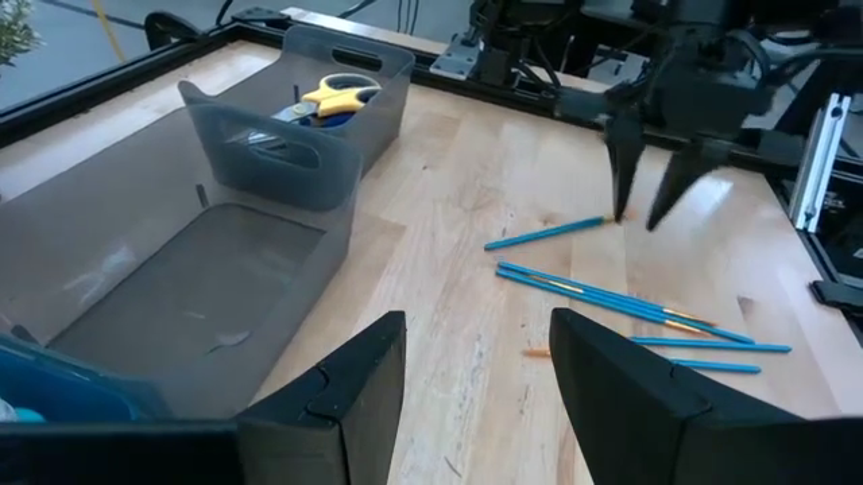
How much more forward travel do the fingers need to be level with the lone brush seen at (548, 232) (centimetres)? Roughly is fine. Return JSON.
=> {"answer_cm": 27}
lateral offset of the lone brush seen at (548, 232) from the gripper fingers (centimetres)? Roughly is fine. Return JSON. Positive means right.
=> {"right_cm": 9}
